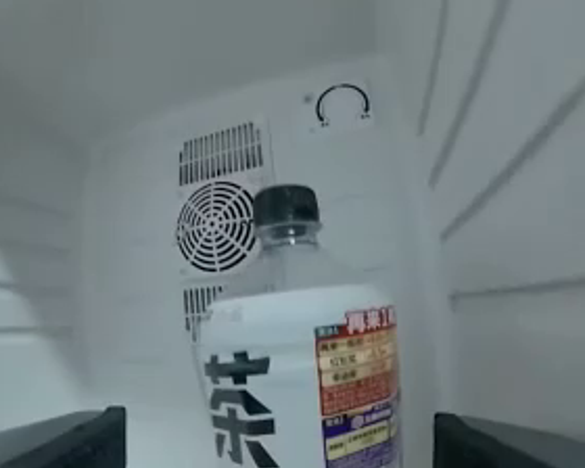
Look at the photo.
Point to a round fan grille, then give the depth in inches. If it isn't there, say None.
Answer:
[214, 226], 10.5 in
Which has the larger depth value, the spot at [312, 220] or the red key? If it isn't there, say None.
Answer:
None
